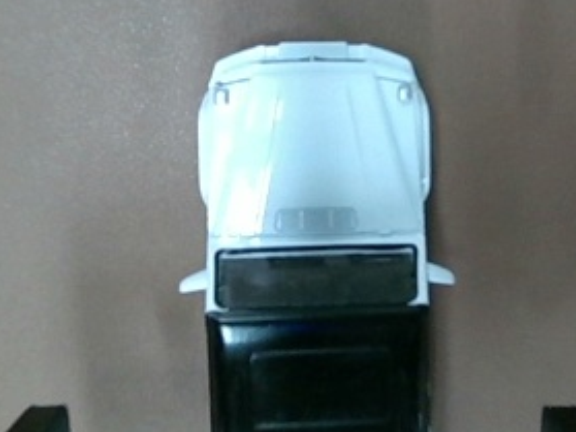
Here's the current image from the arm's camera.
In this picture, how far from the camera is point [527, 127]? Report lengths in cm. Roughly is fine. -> About 19 cm.
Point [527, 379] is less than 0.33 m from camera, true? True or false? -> true
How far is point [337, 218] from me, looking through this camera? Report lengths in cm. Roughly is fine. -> Its depth is about 17 cm.
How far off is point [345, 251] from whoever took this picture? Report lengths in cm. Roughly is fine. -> 16 cm from the camera.
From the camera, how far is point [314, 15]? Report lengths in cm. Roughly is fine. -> Approximately 19 cm.
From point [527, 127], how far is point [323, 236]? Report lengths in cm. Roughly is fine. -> Roughly 6 cm.
